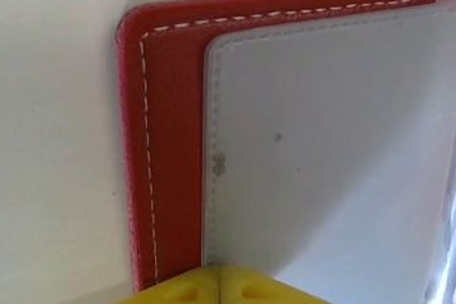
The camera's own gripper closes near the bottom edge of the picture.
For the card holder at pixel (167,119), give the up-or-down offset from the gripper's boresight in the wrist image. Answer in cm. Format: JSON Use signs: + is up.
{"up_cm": 3.7}
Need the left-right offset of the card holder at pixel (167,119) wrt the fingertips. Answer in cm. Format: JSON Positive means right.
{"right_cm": -0.8}
